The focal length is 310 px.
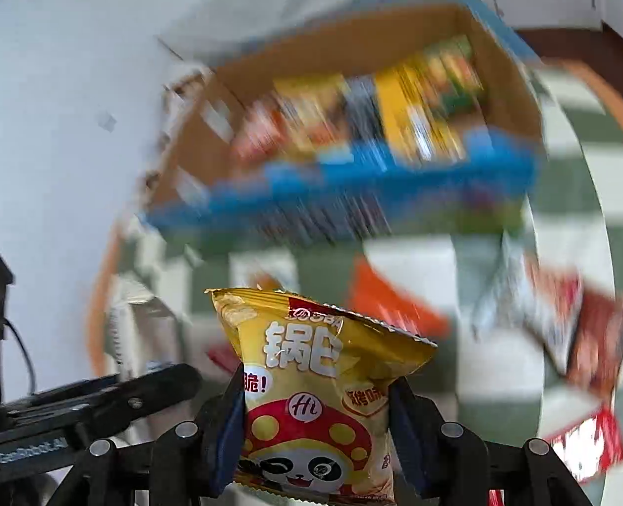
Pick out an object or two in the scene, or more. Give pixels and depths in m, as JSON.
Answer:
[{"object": "yellow panda crisp bag", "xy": [315, 392], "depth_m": 0.089}]

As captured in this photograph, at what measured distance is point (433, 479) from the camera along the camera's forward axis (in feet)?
0.179

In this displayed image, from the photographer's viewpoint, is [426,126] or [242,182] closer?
[426,126]

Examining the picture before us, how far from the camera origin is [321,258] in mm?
313

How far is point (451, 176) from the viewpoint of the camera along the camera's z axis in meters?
0.176

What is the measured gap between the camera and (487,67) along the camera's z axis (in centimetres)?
23.3

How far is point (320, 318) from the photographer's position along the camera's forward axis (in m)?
0.099

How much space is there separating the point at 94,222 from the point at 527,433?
1.223 metres

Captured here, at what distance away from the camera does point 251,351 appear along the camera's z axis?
0.319 feet

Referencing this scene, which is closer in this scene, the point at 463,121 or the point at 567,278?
the point at 567,278

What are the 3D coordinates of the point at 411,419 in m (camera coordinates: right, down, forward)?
(0.030, 0.049, 0.078)

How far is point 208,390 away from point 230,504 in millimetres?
156

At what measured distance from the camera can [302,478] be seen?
3.15 inches

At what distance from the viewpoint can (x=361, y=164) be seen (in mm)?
186

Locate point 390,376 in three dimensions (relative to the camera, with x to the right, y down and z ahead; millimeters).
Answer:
(27, 41, 95)

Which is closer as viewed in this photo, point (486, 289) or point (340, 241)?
point (486, 289)

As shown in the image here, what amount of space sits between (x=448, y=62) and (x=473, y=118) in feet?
0.231

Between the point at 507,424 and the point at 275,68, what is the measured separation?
47.1 centimetres
